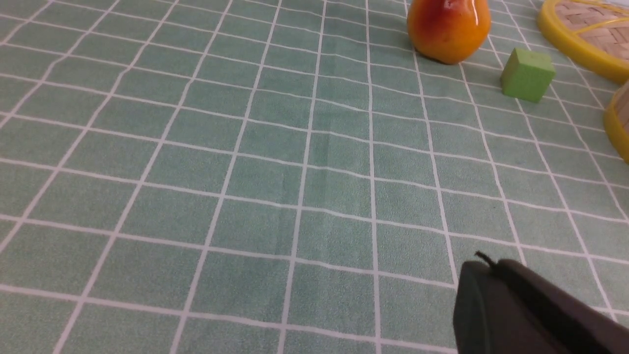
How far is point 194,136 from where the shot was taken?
0.980ft

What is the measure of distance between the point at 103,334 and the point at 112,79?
0.20 metres

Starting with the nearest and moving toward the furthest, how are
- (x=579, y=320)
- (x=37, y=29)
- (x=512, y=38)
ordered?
(x=579, y=320), (x=37, y=29), (x=512, y=38)

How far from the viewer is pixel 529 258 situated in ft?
0.92

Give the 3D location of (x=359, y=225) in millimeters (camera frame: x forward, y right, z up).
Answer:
(271, 25, -26)

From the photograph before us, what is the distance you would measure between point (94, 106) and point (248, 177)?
0.12 metres

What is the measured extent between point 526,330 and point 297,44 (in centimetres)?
37.3

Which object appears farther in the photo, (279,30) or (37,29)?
(279,30)

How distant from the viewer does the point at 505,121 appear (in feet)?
1.29

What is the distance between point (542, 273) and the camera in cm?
27.3

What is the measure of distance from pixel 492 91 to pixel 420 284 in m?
0.25

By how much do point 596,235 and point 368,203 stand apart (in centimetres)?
16.3

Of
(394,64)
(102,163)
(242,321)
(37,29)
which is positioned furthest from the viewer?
(394,64)

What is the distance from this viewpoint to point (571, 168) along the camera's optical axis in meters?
0.36

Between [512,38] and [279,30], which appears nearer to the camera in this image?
[279,30]

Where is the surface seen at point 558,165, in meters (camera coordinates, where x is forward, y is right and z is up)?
(0.360, 0.195, 0.014)

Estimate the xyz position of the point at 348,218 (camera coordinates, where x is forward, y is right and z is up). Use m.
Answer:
(0.274, 0.019, -0.022)

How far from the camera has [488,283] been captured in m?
0.10

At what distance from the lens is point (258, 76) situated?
368 mm

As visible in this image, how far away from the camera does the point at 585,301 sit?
26.3cm

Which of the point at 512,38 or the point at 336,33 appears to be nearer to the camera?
the point at 336,33

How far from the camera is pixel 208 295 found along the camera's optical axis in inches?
8.60

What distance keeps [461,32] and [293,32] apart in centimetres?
15.8
